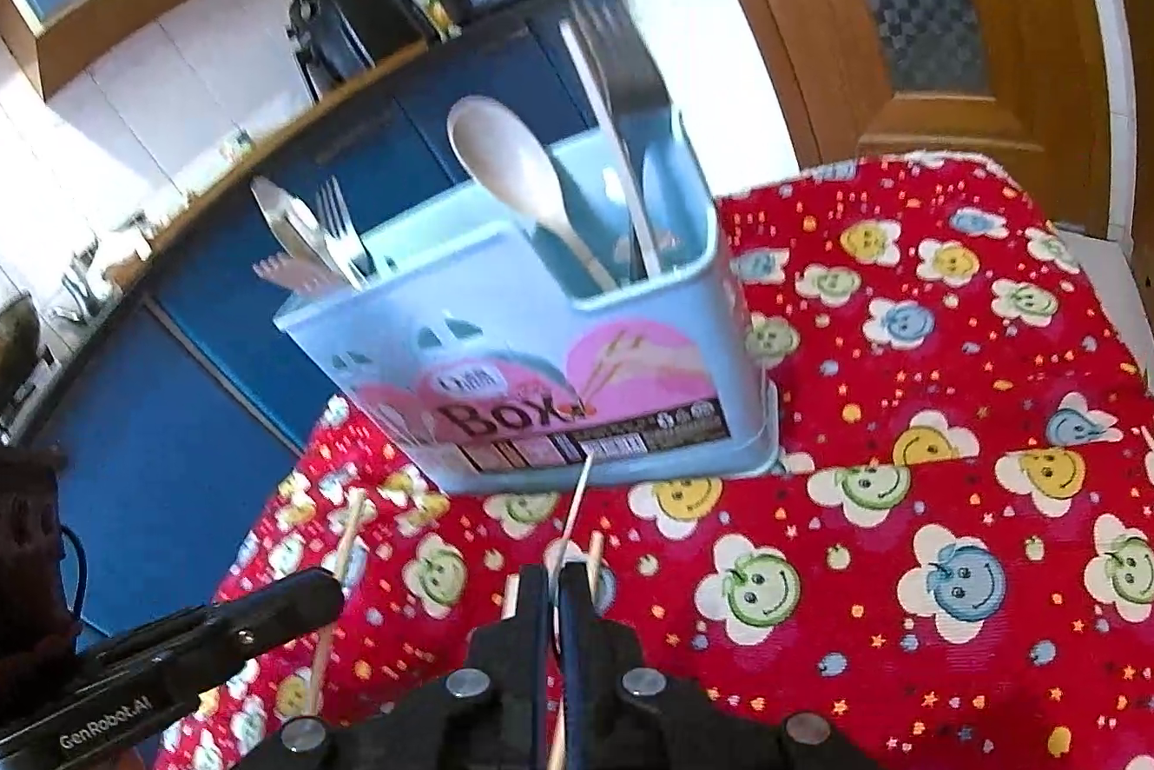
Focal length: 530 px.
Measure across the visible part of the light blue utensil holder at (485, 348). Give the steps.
Real size: about 14.4 cm
Edge pixels: (468, 182), (567, 489)
Apparent size = sqrt((567 - 468)^2 + (489 - 182)^2) = 323 px
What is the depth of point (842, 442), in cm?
20.2
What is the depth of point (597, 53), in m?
0.143
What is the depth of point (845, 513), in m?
0.167
